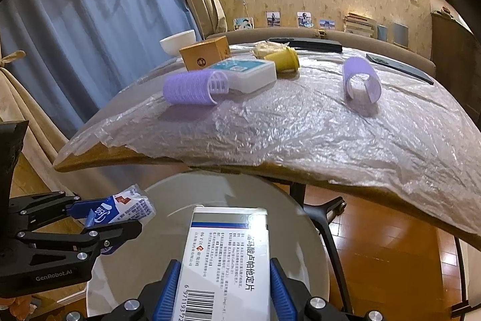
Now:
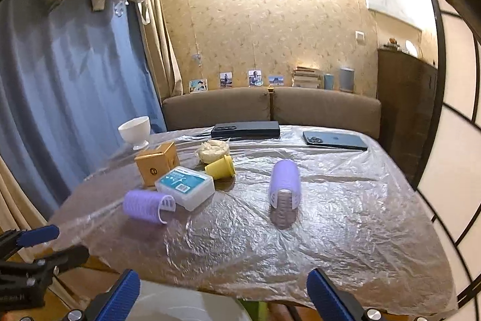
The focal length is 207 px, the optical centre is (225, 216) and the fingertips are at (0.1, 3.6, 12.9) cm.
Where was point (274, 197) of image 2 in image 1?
[352, 83]
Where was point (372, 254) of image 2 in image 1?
[462, 171]
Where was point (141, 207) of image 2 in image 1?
[186, 86]
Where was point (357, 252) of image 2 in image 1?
[448, 163]
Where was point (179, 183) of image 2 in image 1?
[234, 66]
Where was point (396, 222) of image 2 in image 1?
[475, 152]
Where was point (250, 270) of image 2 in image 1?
[333, 149]
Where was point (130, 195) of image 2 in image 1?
[172, 78]
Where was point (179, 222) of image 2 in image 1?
[233, 102]
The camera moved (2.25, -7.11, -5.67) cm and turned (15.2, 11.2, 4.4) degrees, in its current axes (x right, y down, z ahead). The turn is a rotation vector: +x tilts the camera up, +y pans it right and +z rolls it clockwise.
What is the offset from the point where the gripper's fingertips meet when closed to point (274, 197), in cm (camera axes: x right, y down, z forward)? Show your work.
Same point in image 1: (352, 83)
Lens distortion: too large to triangulate
Depth by eye ≈ 25.3 cm
Right of the camera ≈ 6.2 cm
Down from the camera ≈ -2.5 cm
Offset = (right, down, depth) - fingertips = (6.2, -2.5, 25.3) - (0.1, 3.6, 12.9) = (6.1, -6.1, 12.4) cm
Is that point where the fingertips would close? no
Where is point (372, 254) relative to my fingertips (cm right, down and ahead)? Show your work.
Same point in image 1: (462, 171)
Lens distortion: too large to triangulate
Depth by eye ≈ 18.9 cm
Right of the camera ≈ 16.8 cm
Down from the camera ≈ 4.3 cm
Offset = (right, down, depth) - fingertips = (16.8, 4.3, 18.9) - (0.1, 3.6, 12.9) = (16.7, 0.7, 6.0) cm
Is that point where the fingertips would close? no
